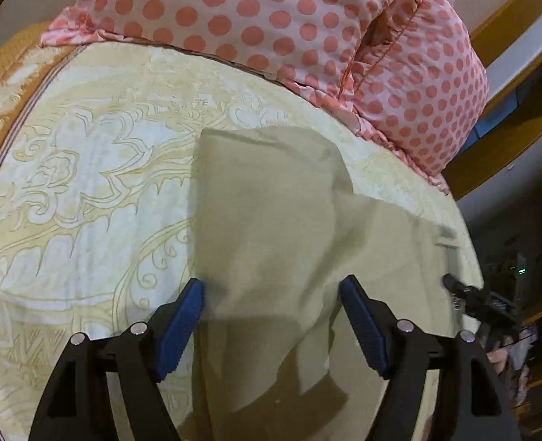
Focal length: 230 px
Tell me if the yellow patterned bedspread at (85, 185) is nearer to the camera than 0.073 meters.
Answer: No
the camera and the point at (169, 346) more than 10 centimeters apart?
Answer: No
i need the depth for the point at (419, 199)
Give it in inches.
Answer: Approximately 15.0 inches.
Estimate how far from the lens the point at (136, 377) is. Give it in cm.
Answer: Roughly 4.8 centimeters.
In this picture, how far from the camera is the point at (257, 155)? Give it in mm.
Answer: 166 millimeters.
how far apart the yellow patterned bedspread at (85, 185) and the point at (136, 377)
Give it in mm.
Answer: About 117 millimeters, straight-line.
